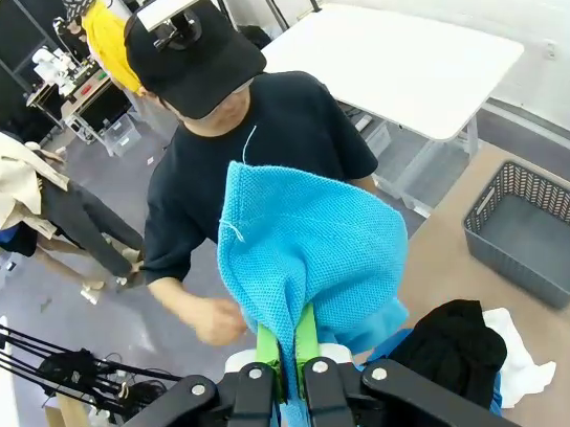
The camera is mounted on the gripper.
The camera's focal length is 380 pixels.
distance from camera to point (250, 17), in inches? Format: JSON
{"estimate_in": 133}
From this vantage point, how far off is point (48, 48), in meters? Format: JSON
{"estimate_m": 4.75}
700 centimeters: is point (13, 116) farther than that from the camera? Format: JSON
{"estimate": false}
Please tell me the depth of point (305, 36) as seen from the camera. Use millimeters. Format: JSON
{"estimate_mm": 1705}
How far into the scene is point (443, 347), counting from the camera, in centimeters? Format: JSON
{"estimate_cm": 64}
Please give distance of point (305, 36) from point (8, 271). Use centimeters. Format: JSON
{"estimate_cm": 420}
